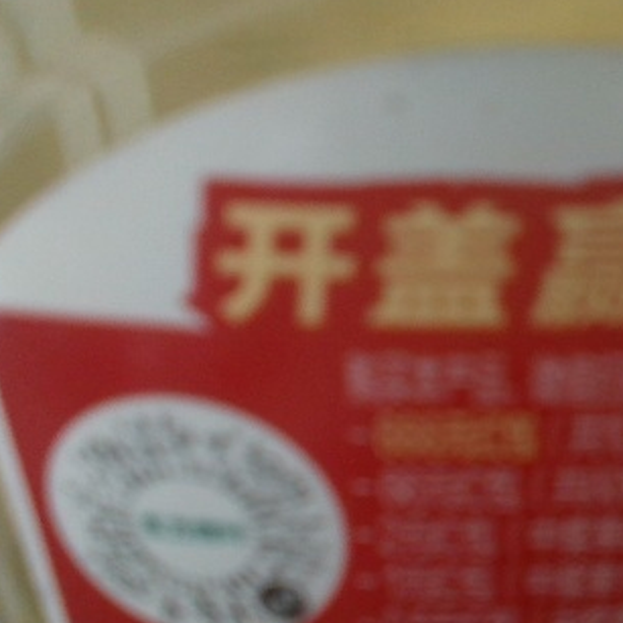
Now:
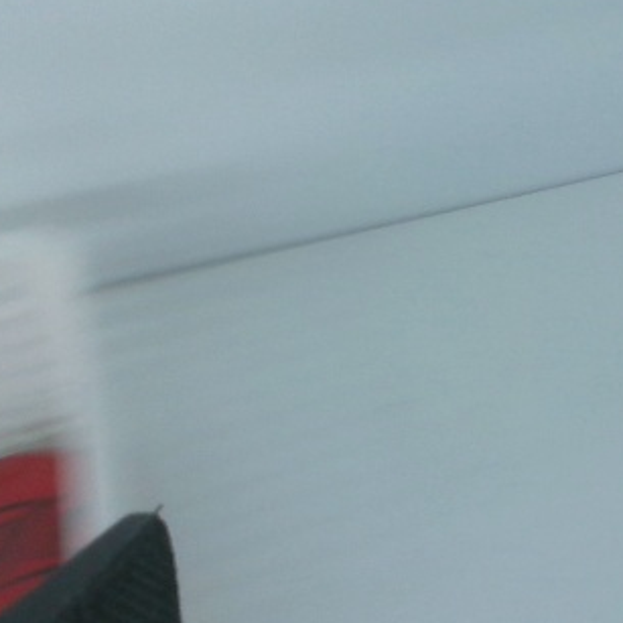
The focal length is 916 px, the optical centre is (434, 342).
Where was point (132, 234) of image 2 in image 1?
out of view
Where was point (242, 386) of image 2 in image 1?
out of view
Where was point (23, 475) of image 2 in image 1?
out of view
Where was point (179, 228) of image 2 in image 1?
out of view
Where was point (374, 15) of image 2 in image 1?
out of view
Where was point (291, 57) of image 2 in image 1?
out of view
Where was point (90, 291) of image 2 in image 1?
out of view
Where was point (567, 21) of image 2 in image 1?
out of view
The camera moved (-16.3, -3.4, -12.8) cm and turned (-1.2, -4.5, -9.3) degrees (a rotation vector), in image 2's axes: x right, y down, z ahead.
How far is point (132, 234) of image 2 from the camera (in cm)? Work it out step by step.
In image 1: out of view, so can't triangulate
Depth: about 49.8 cm
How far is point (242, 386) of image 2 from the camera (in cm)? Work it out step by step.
In image 1: out of view, so can't triangulate
Depth: about 49.4 cm
